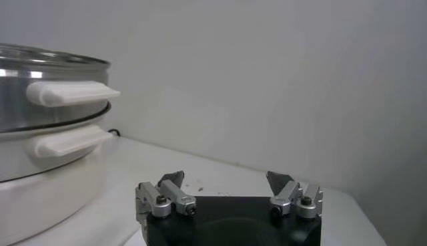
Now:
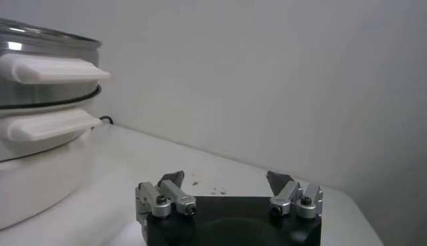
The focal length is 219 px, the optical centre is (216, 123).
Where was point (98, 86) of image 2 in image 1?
[108, 103]
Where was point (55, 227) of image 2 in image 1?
[74, 234]
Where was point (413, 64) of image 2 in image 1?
[401, 67]
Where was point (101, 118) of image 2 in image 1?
[109, 131]
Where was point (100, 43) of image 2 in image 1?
[109, 64]
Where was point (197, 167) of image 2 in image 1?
[202, 174]
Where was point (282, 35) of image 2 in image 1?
[277, 46]
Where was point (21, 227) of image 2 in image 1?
[45, 235]
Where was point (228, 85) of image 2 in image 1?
[228, 94]
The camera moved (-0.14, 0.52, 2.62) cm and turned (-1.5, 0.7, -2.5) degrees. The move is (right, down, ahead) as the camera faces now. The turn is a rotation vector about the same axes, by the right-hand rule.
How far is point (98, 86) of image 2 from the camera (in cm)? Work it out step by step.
Match in image 1: (108, 103)
Lens distortion: small
With the camera's turn undone = (108, 103) rotated by (1.5, -0.7, 2.5) degrees = (105, 92)
Disparity in x = 105 - 98 = 7 px, too small to triangulate
Depth by eye: about 34.1 cm
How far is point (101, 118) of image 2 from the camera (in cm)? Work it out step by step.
Match in image 1: (109, 131)
Lens distortion: small
With the camera's turn undone = (109, 131) rotated by (1.5, -0.7, 2.5) degrees = (106, 121)
Disparity in x = 106 - 101 = 5 px, too small to triangulate
Depth by eye: about 59.6 cm
